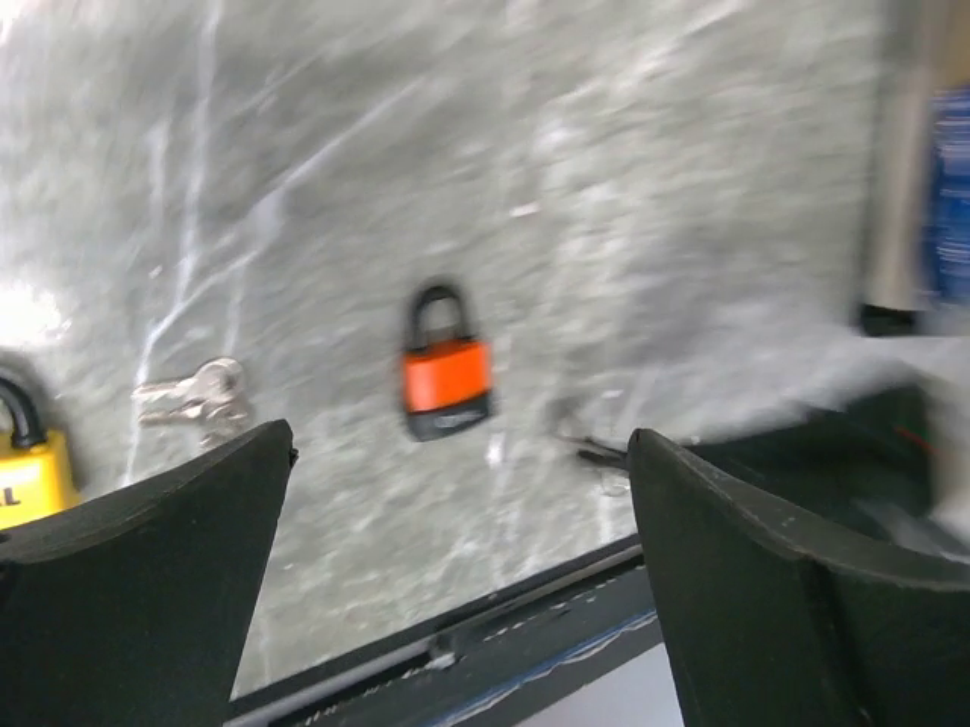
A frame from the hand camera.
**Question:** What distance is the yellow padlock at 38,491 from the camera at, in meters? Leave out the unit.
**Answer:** 0.207

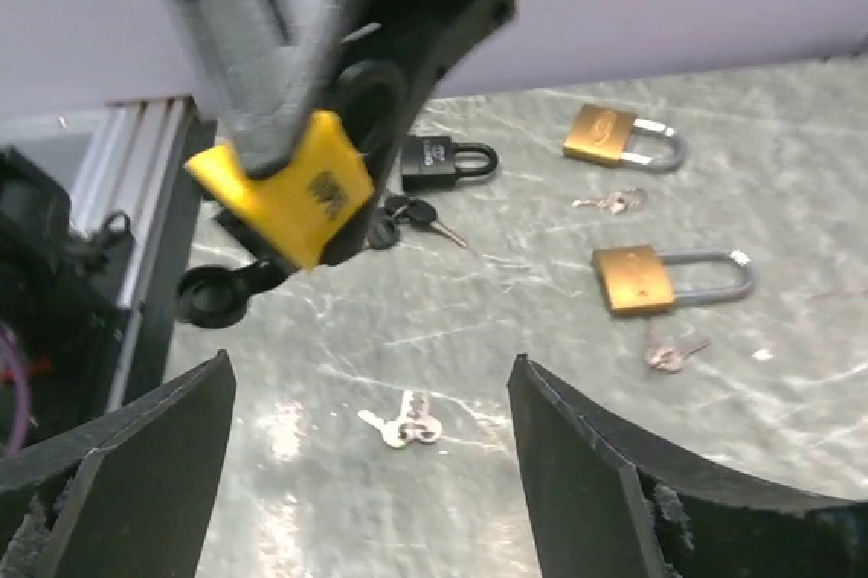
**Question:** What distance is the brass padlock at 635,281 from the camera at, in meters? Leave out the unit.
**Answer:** 0.444

